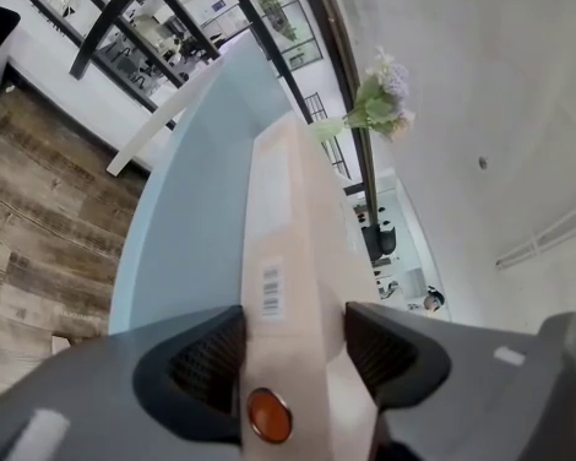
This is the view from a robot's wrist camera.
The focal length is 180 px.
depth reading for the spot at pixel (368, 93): 32.0 cm
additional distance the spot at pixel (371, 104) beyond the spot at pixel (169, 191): 24.5 cm
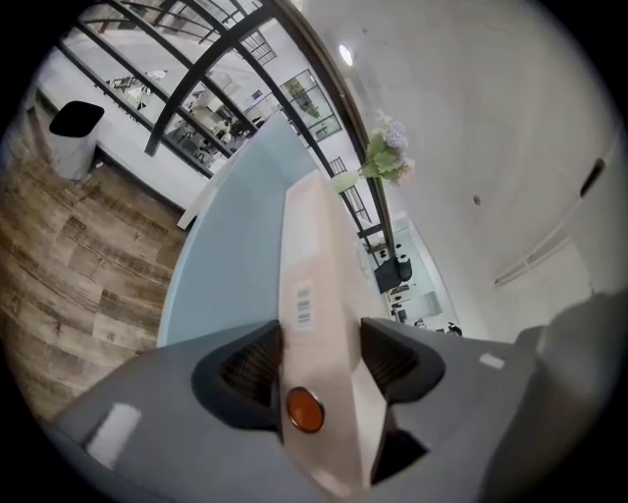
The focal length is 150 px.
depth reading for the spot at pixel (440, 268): 253.2 cm
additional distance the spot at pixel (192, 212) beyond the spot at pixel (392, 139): 28.4 cm
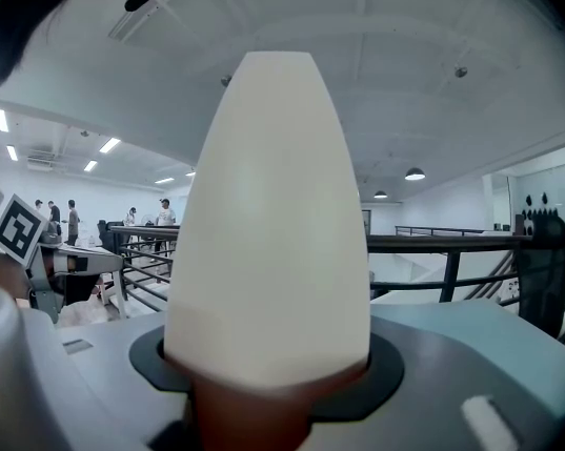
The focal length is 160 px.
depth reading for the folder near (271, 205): 6.2 cm
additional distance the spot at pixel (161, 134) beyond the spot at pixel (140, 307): 51.0 cm
